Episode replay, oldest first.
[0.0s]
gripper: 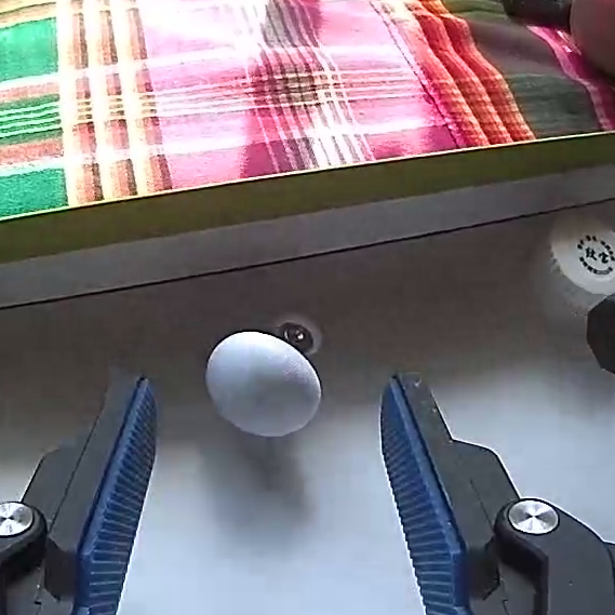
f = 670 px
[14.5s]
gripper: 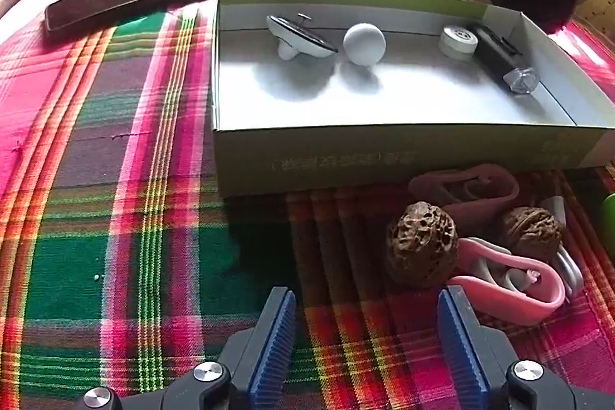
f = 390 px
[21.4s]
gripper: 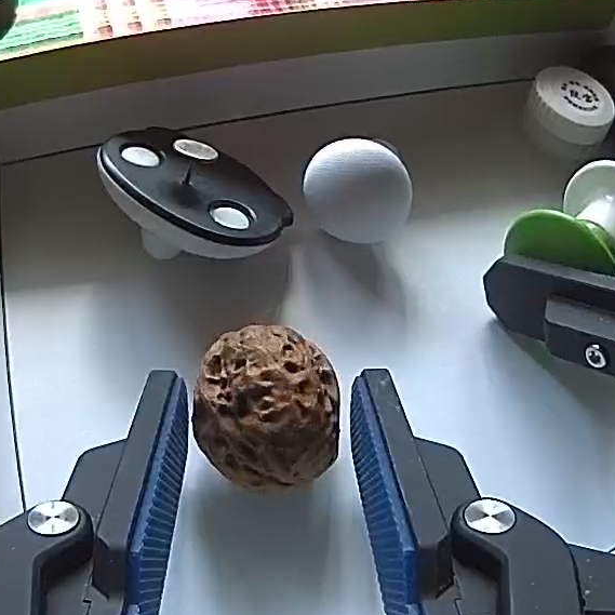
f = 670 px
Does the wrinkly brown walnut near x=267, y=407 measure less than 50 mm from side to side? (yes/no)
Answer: yes
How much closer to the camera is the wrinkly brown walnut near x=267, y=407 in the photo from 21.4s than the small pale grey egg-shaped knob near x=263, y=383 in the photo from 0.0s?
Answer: 28 mm
